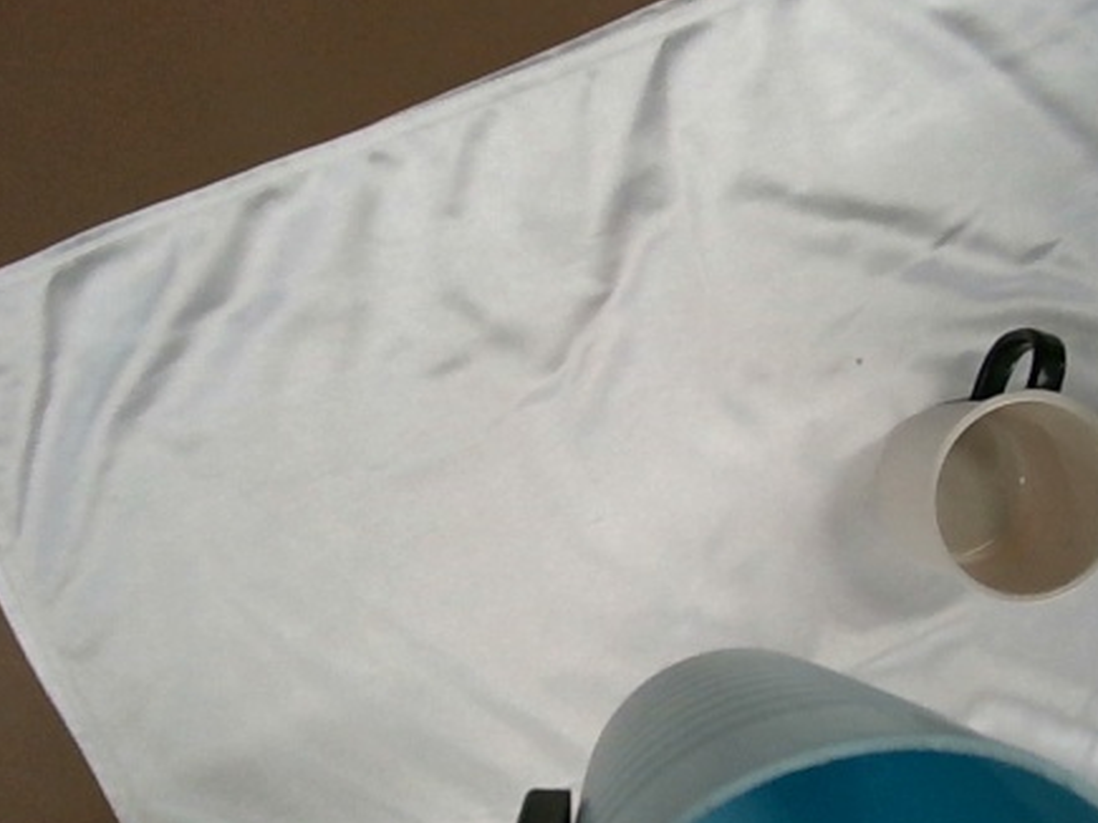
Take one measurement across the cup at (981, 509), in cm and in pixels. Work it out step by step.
Physical size ≈ 9.9 cm
Edge pixels: (922, 562), (1091, 415)
Size in pixels = √((1091 - 922)² + (562 - 415)²) = 224 px
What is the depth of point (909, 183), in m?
0.503
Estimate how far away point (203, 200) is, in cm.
47.3
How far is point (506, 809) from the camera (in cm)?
51.2
